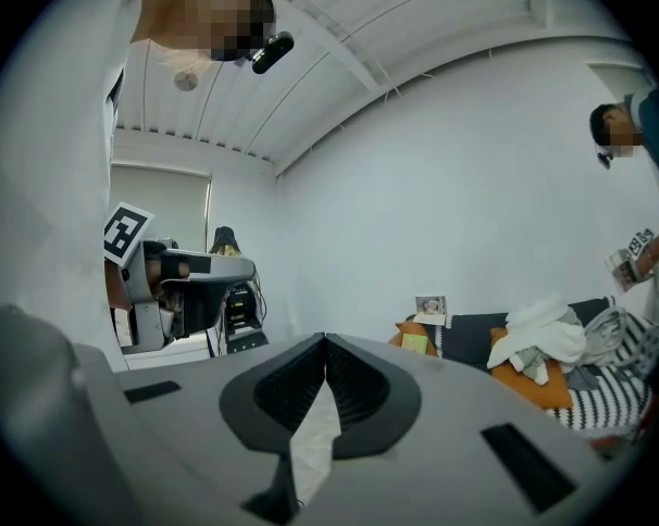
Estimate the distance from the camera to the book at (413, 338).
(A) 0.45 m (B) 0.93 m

(B) 0.93 m

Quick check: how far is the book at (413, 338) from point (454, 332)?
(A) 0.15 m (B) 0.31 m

(B) 0.31 m

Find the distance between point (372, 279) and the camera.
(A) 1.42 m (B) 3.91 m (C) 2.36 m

(A) 1.42 m

